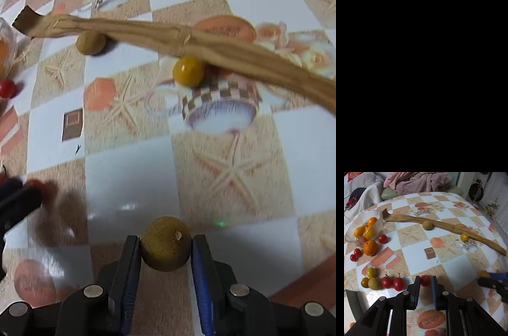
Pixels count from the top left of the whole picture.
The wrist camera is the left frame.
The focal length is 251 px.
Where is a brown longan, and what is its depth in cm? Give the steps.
Position in the image: (165, 244)
Opposite edges: (166, 216), (166, 272)
Span in pixels = 272 - 216 = 56 px
True span ~ 2.6 cm
Distance from the camera = focal length * true span / span in pixels = 251 * 2.6 / 56 = 11.7 cm
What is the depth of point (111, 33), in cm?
18.6
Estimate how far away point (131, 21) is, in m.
0.183
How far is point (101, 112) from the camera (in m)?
0.181
